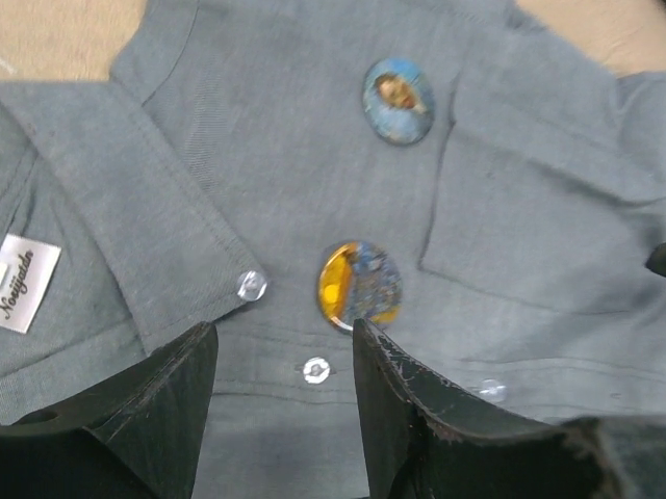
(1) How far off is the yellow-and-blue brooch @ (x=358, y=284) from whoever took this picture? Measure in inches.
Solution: Roughly 8.2 inches.
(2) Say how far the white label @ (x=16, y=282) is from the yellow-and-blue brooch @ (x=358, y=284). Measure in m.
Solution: My estimate is 0.138 metres.
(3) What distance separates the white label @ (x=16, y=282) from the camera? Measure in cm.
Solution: Estimated at 15.7 centimetres.
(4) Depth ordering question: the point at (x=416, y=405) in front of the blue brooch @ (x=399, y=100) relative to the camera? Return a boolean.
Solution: True
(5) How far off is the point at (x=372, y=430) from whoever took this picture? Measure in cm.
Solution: 10.5 centimetres.
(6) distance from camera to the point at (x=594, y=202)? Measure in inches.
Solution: Its depth is about 11.1 inches.
